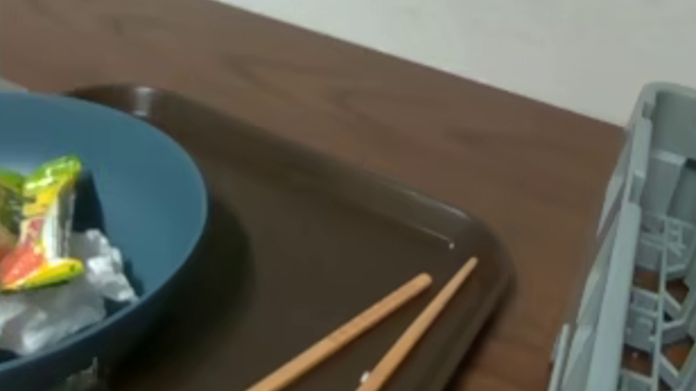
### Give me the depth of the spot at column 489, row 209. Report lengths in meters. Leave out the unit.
0.455

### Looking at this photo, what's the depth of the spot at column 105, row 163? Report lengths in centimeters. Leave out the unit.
40.4

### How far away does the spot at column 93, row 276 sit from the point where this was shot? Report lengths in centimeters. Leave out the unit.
32.3

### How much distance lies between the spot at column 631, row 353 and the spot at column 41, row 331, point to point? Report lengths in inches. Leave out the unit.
10.3

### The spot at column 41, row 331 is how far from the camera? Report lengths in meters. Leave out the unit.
0.312

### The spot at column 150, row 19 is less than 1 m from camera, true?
Yes

